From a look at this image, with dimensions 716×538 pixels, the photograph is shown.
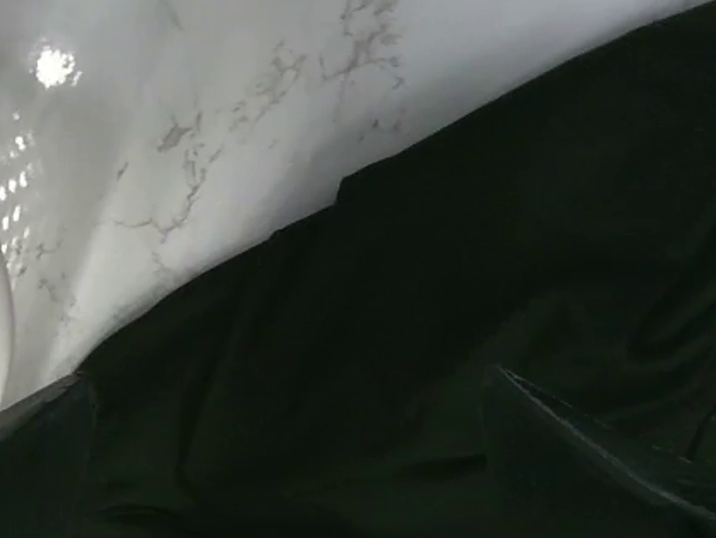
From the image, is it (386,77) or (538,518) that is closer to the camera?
(538,518)

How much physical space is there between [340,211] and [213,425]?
9.5cm

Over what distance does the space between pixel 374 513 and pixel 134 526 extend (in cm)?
10.2

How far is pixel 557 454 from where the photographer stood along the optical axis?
0.355 ft

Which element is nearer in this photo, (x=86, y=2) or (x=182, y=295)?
(x=86, y=2)

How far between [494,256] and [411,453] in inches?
3.41

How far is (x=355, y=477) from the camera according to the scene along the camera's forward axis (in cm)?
27.8

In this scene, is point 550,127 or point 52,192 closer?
point 52,192

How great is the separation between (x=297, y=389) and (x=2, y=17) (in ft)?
0.537

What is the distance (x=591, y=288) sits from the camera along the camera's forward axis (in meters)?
0.252

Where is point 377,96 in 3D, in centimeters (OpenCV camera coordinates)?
(0.7, -6.3, 25.4)

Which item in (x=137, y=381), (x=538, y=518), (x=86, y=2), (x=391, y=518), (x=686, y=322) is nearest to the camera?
(x=538, y=518)

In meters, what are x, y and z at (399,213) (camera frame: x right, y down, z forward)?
(0.015, -0.020, 0.246)

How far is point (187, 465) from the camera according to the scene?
256 millimetres

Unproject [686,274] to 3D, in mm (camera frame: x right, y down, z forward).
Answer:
(120, 3, 259)

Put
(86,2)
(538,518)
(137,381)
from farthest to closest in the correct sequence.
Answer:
(137,381) > (86,2) > (538,518)

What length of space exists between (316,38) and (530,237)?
4.14 inches

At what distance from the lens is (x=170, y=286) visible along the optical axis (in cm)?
25.2

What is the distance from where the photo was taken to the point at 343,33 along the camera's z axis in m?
0.243

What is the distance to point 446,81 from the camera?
10.21 inches

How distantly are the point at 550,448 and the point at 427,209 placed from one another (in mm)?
145

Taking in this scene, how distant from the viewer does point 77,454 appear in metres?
0.132

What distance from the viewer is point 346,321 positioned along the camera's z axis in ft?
0.824
